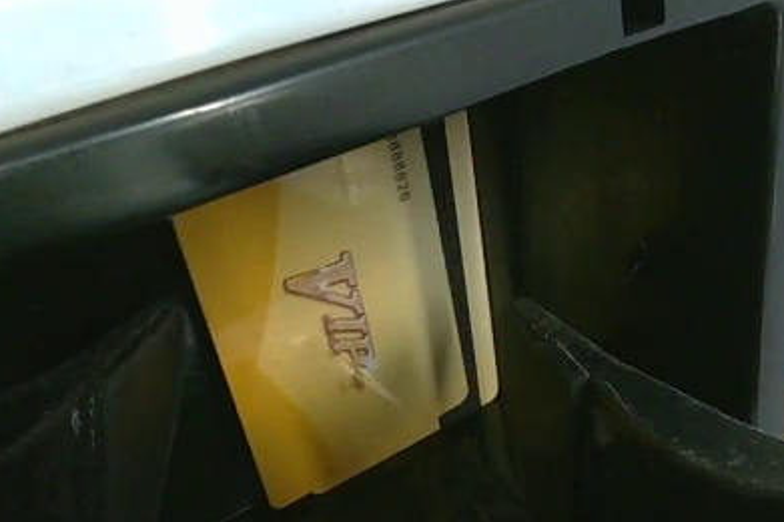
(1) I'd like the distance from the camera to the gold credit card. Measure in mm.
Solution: That's 159 mm.
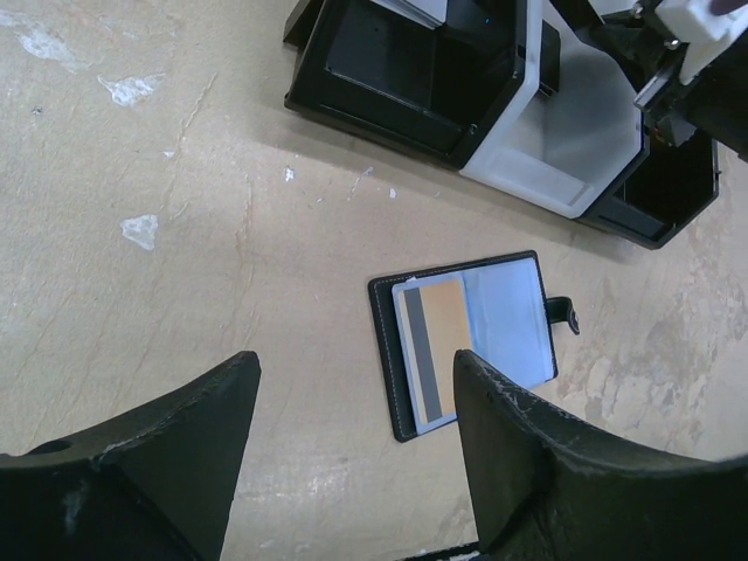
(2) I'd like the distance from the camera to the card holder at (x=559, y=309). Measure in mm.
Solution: That's 360 mm.
